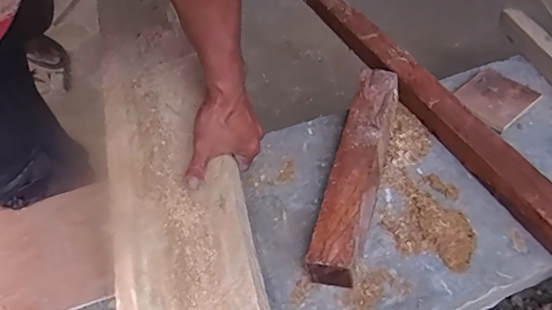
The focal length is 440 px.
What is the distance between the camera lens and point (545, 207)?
0.53 m

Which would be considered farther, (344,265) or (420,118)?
(420,118)

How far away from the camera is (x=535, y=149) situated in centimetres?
66.0

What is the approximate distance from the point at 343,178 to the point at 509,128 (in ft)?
1.05

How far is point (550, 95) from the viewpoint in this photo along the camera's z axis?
72.6 cm

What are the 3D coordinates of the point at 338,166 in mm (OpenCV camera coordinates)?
(82, 15, 580)

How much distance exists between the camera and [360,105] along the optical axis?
658 mm

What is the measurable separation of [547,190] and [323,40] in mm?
1163

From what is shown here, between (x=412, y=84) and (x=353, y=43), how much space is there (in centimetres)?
16.0

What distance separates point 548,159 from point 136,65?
0.60 metres

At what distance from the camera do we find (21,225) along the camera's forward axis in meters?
0.59

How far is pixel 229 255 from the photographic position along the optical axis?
1.442ft

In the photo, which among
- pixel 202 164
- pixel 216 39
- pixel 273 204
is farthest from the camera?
pixel 273 204

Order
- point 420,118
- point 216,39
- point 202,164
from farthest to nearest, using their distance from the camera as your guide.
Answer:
point 420,118, point 202,164, point 216,39

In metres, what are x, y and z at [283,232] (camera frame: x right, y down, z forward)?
(0.010, 0.103, 0.580)

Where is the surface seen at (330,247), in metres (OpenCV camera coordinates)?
(0.062, 0.106, 0.502)

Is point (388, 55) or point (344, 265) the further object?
point (388, 55)

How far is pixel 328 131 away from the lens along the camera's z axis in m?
0.70

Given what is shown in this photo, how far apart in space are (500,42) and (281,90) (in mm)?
750

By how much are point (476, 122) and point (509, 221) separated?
5.65 inches

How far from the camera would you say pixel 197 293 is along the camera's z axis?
0.43m

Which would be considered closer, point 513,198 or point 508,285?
point 508,285

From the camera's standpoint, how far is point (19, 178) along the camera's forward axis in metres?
0.55
